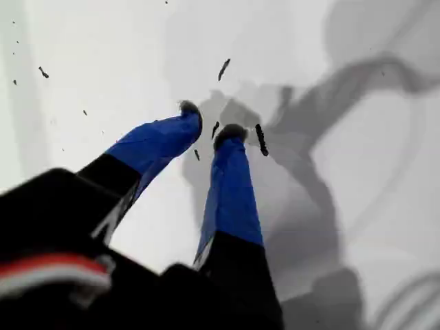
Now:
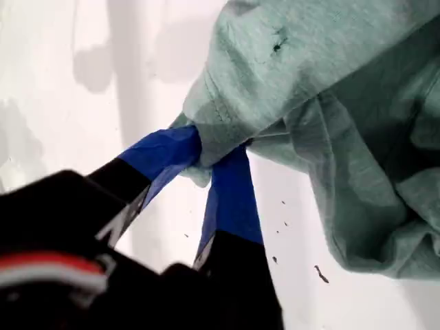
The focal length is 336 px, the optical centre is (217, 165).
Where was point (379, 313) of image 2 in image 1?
[84, 80]
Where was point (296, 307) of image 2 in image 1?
[36, 121]
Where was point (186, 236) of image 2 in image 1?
out of view
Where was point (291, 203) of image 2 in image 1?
[12, 12]
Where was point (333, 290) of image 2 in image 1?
[54, 80]
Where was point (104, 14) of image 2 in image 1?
out of view
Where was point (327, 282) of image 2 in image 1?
[49, 75]
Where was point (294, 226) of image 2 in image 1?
[17, 34]
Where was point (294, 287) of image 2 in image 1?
[30, 100]
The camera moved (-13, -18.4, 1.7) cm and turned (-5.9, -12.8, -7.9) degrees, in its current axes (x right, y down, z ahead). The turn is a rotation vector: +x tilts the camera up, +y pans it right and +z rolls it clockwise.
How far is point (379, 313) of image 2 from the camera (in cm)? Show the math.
Same point in image 1: (84, 80)
Lens distortion: small
Corrected for the turn = (84, 80) rotated by (5.9, 12.8, 7.9) degrees = (177, 36)
Shift in y = 36 - 313 = -277 px
Pixels from centre = 36 - 165 = -129 px
Depth = (focal length * move down - pixels from centre * move ahead) / shift = (336 * (-18.4) - (-129) * 1.7) / (-277) = (-6182.4 - (-219.3)) / (-277) = -5963.1 / (-277) = 21.5 cm
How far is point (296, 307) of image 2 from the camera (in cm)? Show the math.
Same point in image 1: (36, 121)
Lens distortion: small
Corrected for the turn = (36, 121) rotated by (5.9, 12.8, 7.9) degrees = (130, 72)
Shift in y = 72 - 307 = -235 px
Pixels from centre = 72 - 165 = -93 px
Depth = (focal length * move down - pixels from centre * move ahead) / shift = (336 * (-18.4) - (-93) * 1.7) / (-235) = (-6182.4 - (-158.1)) / (-235) = -6024.3 / (-235) = 25.6 cm
